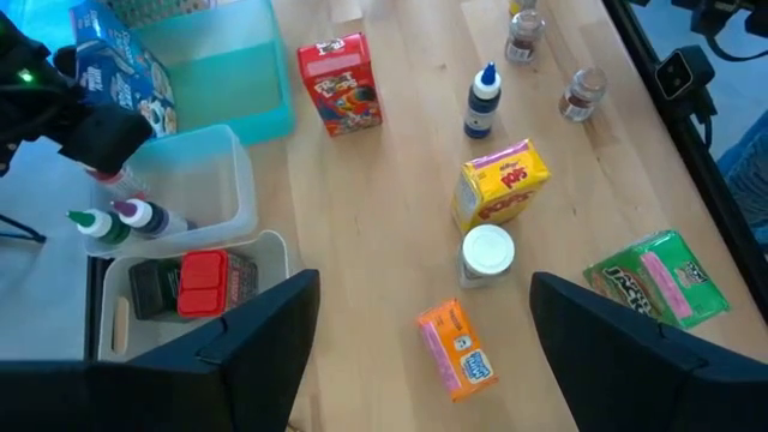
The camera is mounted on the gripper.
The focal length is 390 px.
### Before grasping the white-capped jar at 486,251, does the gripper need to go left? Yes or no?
No.

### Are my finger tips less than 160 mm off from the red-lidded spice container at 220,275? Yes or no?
No.

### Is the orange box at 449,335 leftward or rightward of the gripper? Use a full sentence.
Compared with the jaws, the orange box at 449,335 is off to the right.

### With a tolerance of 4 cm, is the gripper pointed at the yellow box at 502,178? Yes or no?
No.

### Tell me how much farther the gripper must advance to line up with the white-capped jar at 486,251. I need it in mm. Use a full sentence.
Projected onto the approach axis, the distance from the fingertips to the white-capped jar at 486,251 comes to 215 mm.

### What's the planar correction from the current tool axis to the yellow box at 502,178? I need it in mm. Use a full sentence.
The in-plane displacement from the gripper axis to the yellow box at 502,178 amounts to 89 mm right and 26 mm down.

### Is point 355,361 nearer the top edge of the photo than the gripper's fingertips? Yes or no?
No.

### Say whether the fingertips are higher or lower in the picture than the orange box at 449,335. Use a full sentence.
In the picture, the fingertips appear higher than the orange box at 449,335.

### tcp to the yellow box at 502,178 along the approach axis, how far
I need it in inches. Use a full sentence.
The gripper's remaining advance to be level with the yellow box at 502,178 is 9.3 in.

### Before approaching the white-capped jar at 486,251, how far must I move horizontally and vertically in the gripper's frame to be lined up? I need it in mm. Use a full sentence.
The sideways and vertical offset from the gripper's axis to the white-capped jar at 486,251 is 76 mm right and 87 mm down.

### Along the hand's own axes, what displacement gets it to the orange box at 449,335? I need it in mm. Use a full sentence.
The TCP reaches the orange box at 449,335 after a tool-frame translation of 38 mm right, 135 mm down and 161 mm forward.

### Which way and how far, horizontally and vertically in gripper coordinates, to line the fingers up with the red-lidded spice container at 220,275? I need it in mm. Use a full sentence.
The alignment correction needed for the red-lidded spice container at 220,275 in gripper coordinates is 177 mm left and 127 mm down.

